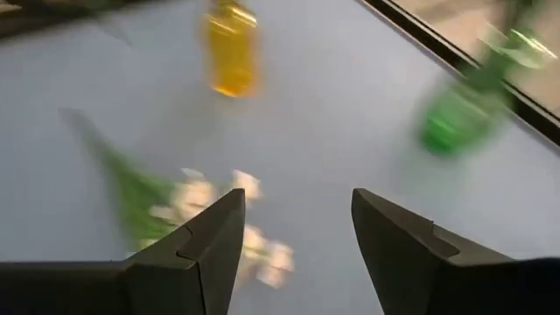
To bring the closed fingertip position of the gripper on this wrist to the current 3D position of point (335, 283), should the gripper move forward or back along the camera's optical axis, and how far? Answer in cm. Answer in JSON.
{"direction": "forward", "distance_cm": 14.2}

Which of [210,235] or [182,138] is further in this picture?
[182,138]

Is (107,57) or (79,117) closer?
(79,117)

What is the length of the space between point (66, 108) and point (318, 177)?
34.4 cm

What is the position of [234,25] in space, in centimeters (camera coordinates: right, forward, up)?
(-4.9, 31.1, 14.3)

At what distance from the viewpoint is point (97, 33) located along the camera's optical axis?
0.47 metres

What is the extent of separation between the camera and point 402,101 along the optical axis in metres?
0.38

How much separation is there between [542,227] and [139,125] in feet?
1.50

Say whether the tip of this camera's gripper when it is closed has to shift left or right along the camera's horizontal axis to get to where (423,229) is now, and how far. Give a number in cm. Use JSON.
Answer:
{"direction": "right", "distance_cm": 2.6}

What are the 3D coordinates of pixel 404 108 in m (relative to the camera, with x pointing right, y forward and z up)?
(0.164, 0.367, 0.061)

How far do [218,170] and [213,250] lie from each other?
0.26m

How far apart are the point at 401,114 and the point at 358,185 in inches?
4.89

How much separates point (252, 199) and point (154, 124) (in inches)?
6.52

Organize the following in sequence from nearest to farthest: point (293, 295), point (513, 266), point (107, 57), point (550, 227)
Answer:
point (513, 266) → point (293, 295) → point (550, 227) → point (107, 57)

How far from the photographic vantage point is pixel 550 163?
1.043 feet

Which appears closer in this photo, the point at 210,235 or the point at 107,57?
the point at 210,235

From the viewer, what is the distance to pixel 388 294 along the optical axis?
0.264ft

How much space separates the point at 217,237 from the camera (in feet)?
0.23

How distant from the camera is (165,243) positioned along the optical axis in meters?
0.07

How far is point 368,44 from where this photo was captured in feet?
1.45

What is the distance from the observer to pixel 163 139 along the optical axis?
0.34 m

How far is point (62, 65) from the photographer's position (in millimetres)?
426

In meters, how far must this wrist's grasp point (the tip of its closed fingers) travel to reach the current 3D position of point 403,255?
0.04

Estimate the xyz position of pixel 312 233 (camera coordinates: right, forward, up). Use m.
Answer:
(0.034, 0.277, -0.076)

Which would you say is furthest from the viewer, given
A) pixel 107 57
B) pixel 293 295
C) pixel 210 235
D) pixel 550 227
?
pixel 107 57

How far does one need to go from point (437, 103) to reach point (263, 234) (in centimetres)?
22.1

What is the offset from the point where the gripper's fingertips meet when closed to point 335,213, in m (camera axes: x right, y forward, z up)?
(0.048, 0.179, -0.041)
